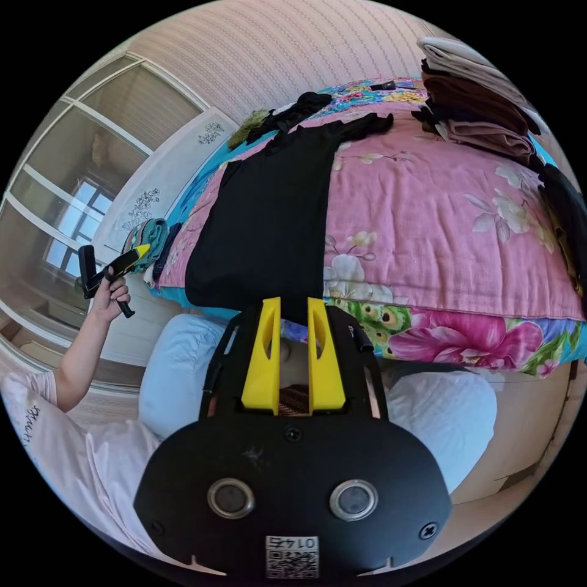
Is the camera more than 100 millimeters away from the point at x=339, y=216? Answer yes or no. Yes
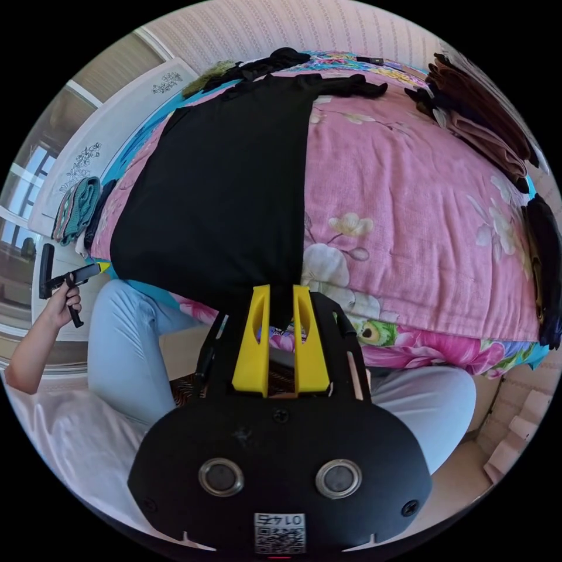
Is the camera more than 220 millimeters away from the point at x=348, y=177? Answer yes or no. No
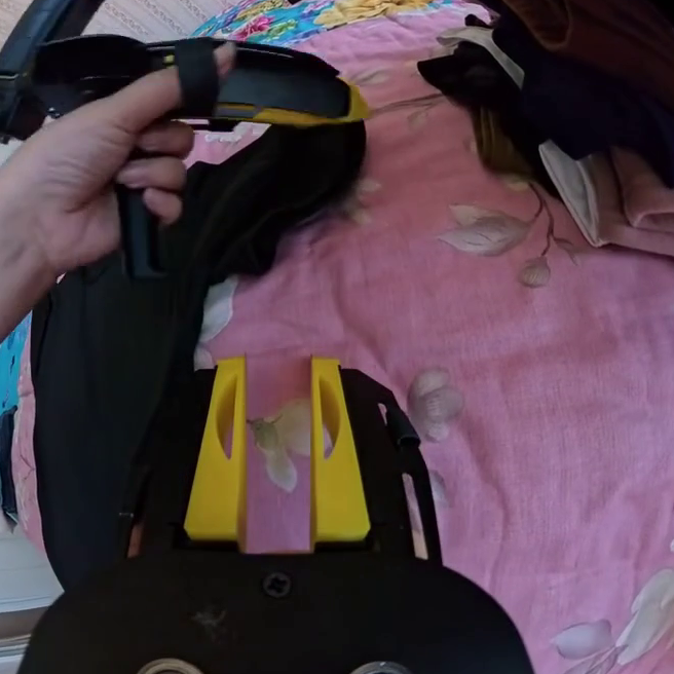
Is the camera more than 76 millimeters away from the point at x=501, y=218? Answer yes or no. Yes
